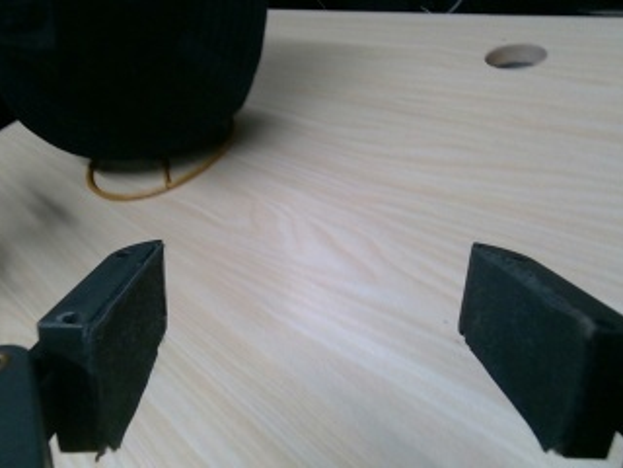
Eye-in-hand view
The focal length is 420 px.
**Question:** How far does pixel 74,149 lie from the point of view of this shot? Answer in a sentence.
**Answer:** In camera coordinates, pixel 74,149 has a depth of 361 mm.

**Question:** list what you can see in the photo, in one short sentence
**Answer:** two black gripper fingers, a big dark object with a thin orange-brown loop under it, and a pale wood-grain tabletop with a round hole.

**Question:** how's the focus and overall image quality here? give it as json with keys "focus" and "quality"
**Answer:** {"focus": "a bit soft", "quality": "low resolution"}

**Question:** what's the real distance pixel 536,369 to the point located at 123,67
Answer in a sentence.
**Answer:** The 3D distance between pixel 536,369 and the point located at 123,67 comes to 307 mm.

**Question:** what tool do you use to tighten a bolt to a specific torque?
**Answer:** a torque wrench

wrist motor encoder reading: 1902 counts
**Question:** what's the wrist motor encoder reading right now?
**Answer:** 1902 counts

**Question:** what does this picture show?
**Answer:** it's a view from between a robot gripper's two black fingers, looking over a light wood-grain table with a large dark object at the upper left.

